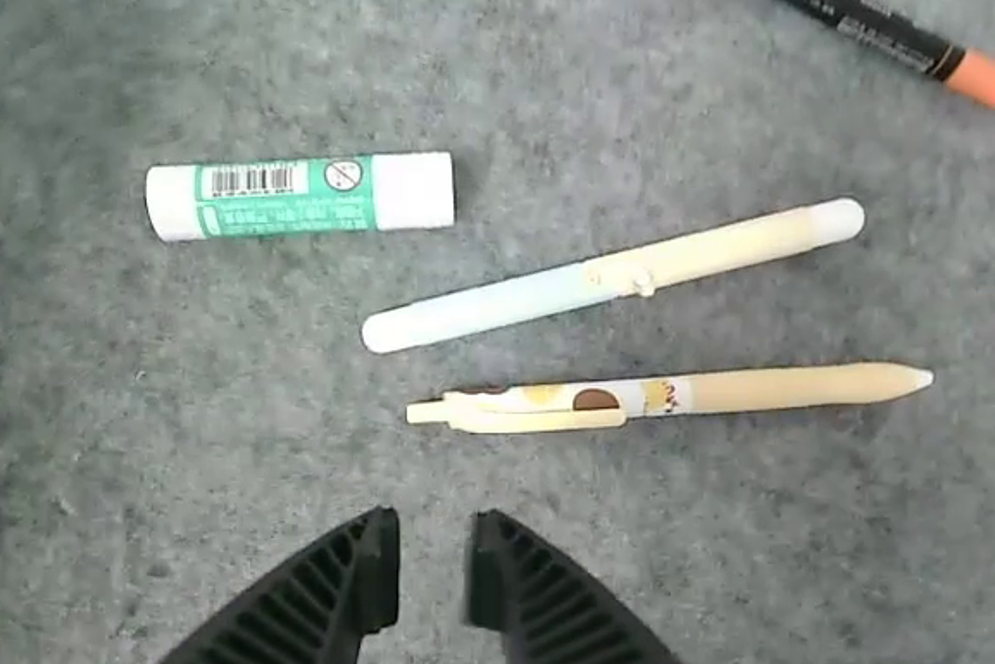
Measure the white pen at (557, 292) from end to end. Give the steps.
Real span ≈ 14.0 cm
Opposite edges: (365, 340), (864, 217)
Apparent span = √((864 − 365)² + (340 − 217)²) = 514 px
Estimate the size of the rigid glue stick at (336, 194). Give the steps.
Real span ≈ 8.4 cm
Opposite edges: (147, 204), (452, 189)
Apparent span = √((452 − 147)² + (204 − 189)²) = 305 px
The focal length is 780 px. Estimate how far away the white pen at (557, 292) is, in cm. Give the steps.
Depth = focal length × real span / apparent span = 780 × 14.0 / 514 = 21.2 cm
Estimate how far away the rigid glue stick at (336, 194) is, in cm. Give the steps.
Depth = focal length × real span / apparent span = 780 × 8.4 / 305 = 21.5 cm
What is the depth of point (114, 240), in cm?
23.2
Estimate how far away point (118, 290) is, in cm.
23.1
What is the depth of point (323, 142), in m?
0.229
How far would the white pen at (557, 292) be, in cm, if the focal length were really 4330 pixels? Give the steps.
Depth = focal length × real span / apparent span = 4330 × 14.0 / 514 = 117.9 cm
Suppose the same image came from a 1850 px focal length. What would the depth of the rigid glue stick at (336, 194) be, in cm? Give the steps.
Depth = focal length × real span / apparent span = 1850 × 8.4 / 305 = 51.0 cm
